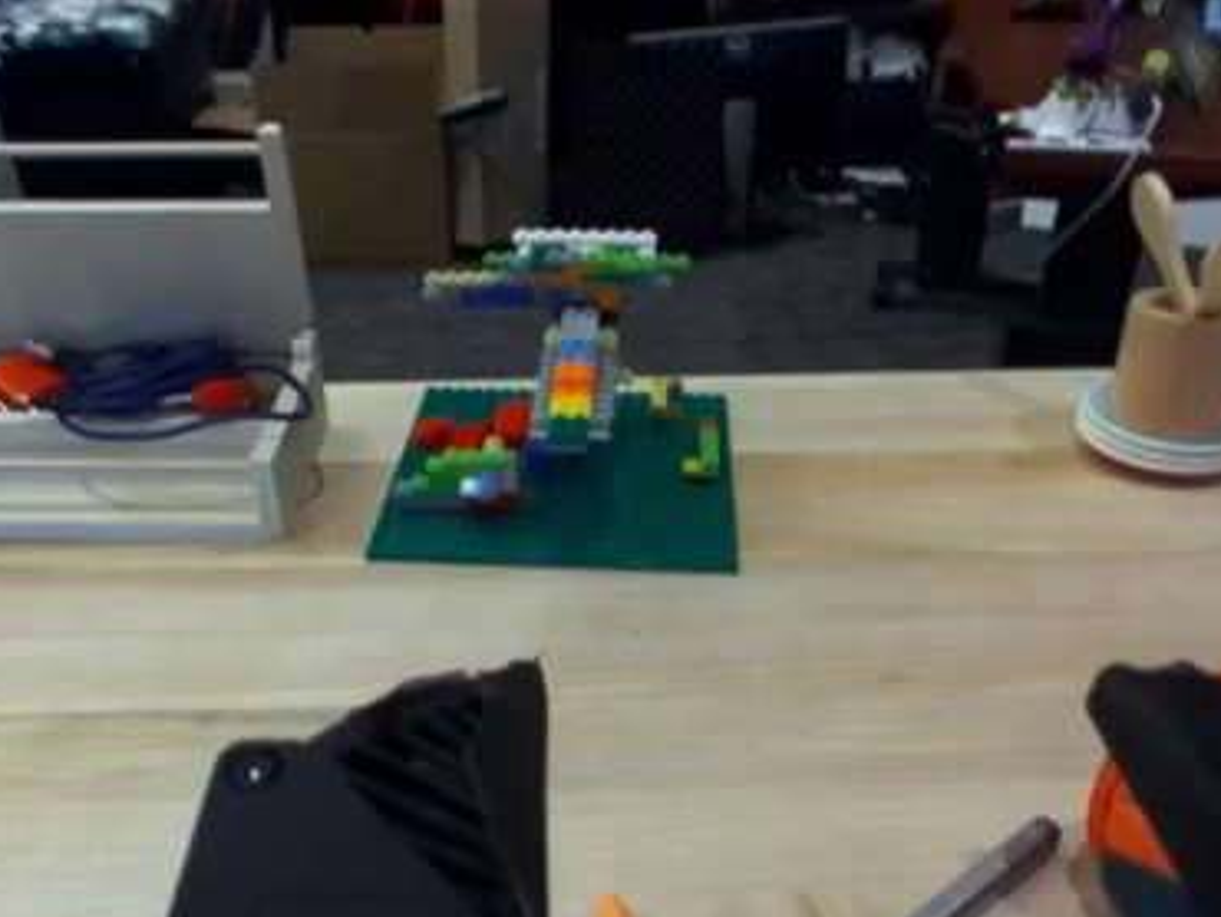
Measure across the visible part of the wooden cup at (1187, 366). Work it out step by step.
Physical size ≈ 5.6 cm
Edges: (1171, 441), (1198, 319)
Apparent size = √((1198 − 1171)² + (441 − 319)²) = 125 px
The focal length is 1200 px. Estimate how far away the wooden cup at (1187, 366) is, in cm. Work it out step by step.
Depth = focal length × physical size / apparent size = 1200 × 5.6 / 125 = 53.8 cm
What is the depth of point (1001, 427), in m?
0.612
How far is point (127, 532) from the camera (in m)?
0.532
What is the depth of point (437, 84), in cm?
292.0
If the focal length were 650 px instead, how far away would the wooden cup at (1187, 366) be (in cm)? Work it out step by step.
Depth = focal length × physical size / apparent size = 650 × 5.6 / 125 = 29.1 cm
